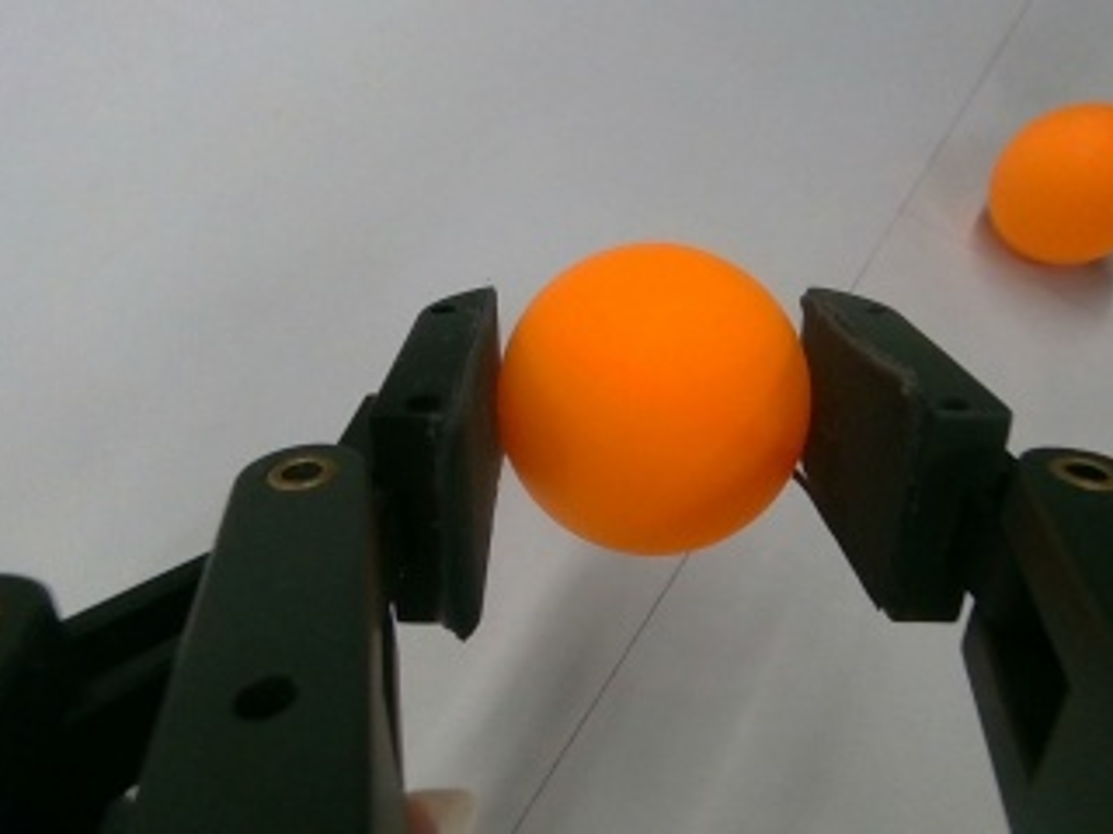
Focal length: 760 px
**Question:** open gripper how much for the ball near <655, 397> (millimeters)? Roughly is fine.
**Answer:** Probably around 40 millimetres.

**Question:** I want to know how far the ball near <655, 397> is from the camera. Report lengths in millimeters. Roughly is fine.
**Answer:** That's 89 millimetres.

